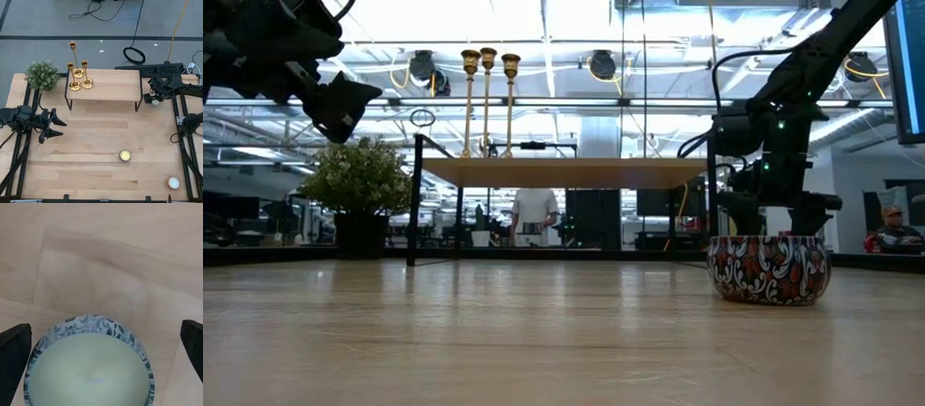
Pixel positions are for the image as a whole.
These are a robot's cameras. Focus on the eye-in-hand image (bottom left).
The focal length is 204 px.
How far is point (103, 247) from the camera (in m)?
0.124
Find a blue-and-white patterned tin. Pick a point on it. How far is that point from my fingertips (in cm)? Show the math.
Where the fingertips would meet: pixel (107, 328), depth ~ 10.9 cm
Blue-and-white patterned tin: pixel (87, 362), depth ~ 9.4 cm
Forward = object depth - fingertip depth = 9.4 - 10.9 = -1.5 cm
Right of the fingertips ~ -1.0 cm
Down from the fingertips ~ 1.3 cm
Distance = sqrt(forward**2 + right**2 + down**2) = sqrt((-1.5)**2 + (-1.0)**2 + 1.3**2) = 2.2 cm
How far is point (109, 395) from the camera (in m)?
0.098
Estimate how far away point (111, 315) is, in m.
0.126
